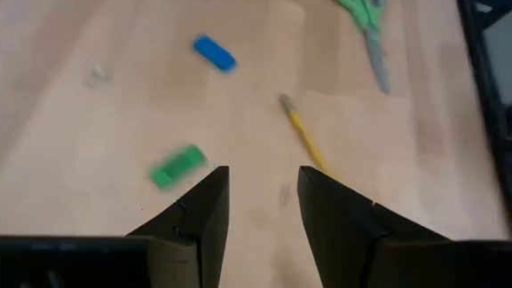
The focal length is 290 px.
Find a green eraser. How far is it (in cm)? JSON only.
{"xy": [179, 166], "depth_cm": 25.5}
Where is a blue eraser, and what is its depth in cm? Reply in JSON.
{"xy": [215, 54], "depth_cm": 31.1}
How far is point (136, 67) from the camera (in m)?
0.29
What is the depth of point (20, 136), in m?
0.24
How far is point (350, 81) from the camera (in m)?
0.34
